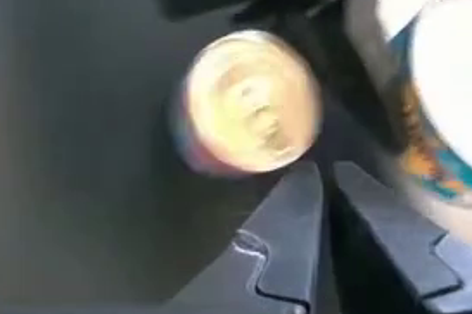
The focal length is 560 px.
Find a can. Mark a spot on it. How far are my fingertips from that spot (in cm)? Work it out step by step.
Where the fingertips would meet: pixel (336, 195), depth ≈ 10.9 cm
Can: pixel (246, 106), depth ≈ 34.3 cm
Ahead = object depth − fingertip depth = 34.3 − 10.9 = 23.4 cm
Right of the fingertips ≈ -3.2 cm
Down from the fingertips ≈ -1.5 cm
Total distance = √(ahead² + right² + down²) = √(23.4² + (-3.2)² + (-1.5)²) = 23.7 cm
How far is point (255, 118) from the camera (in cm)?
34.4
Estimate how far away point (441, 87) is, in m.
0.209
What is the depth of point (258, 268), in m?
0.065
